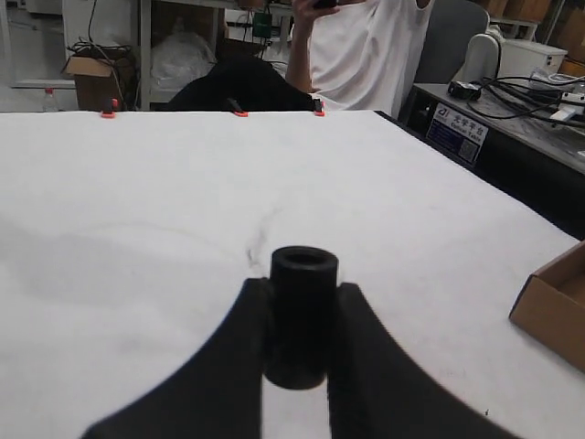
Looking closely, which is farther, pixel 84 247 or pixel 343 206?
pixel 343 206

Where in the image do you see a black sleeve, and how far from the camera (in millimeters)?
(302, 312), 108 millimeters

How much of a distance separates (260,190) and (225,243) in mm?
110

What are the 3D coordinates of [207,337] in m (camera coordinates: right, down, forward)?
(-0.065, 0.095, 0.311)

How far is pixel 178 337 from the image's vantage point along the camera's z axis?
1.007 ft

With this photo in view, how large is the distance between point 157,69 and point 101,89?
25.6 cm

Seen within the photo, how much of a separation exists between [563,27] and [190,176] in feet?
10.070

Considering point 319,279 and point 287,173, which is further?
point 287,173

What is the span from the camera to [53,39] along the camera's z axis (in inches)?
107.20

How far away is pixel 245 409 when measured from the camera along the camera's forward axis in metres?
0.068

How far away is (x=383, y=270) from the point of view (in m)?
0.409

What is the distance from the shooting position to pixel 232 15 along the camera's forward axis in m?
2.584

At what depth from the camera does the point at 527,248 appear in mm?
482

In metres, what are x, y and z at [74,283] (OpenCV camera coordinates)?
(-0.171, 0.062, 0.338)

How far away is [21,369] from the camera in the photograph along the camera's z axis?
269mm

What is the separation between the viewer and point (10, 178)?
45.2cm

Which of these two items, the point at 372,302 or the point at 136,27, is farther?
the point at 136,27

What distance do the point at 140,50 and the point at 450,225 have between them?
1791 mm
